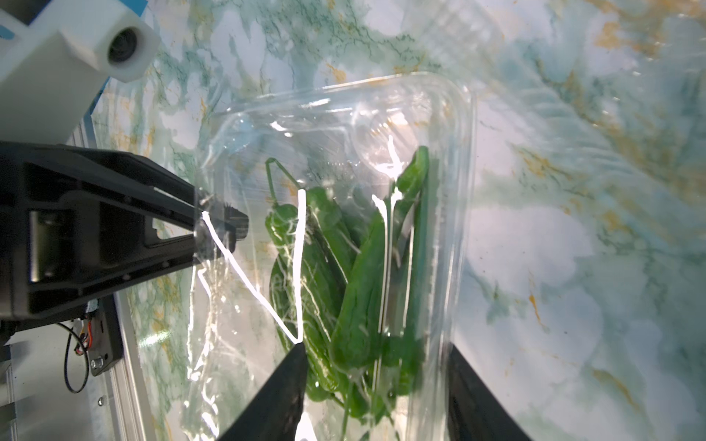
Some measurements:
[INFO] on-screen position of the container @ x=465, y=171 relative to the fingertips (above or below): Above
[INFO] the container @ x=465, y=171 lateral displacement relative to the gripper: Right by 5.2 cm
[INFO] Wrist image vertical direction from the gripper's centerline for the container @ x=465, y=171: Up
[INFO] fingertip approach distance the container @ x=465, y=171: 6.3 cm
